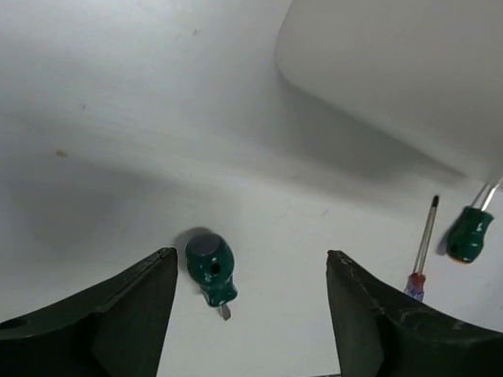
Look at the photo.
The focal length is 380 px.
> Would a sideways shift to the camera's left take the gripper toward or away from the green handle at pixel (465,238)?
Away from.
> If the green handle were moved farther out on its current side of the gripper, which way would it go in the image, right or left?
Right.
